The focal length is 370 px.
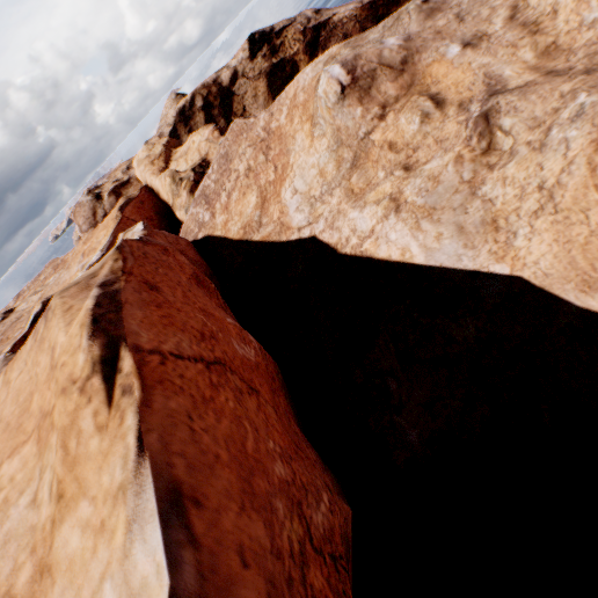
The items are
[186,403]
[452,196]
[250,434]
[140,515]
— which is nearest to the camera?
[140,515]

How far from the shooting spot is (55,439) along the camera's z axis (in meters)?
5.11

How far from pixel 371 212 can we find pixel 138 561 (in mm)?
14296

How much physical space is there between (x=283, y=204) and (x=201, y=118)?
3295 centimetres

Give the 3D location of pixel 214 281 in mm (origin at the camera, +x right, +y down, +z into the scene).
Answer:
(-5142, -1123, 22512)

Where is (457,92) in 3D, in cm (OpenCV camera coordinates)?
(633, -832, 1484)

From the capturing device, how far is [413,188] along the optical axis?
14169 mm

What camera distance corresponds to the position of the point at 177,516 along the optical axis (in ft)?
11.5

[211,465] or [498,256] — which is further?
[498,256]

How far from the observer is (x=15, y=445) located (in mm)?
5903

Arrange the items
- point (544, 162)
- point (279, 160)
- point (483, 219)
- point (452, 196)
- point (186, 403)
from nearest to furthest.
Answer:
1. point (186, 403)
2. point (544, 162)
3. point (483, 219)
4. point (452, 196)
5. point (279, 160)

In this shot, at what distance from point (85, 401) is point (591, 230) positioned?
11.5m

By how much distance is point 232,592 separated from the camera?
3138mm

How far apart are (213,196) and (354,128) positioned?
11.0 metres

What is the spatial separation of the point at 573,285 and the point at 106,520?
11.0 m

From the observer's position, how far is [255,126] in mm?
22920

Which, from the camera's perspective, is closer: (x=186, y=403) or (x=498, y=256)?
(x=186, y=403)

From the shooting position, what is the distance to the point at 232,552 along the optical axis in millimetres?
3434

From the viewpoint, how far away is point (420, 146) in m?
15.1

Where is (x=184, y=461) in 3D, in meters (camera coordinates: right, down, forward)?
(-1.26, 1.78, 4.08)

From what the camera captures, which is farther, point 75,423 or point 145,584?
point 75,423

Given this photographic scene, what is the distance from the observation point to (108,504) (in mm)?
3982

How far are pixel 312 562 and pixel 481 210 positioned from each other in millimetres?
11161
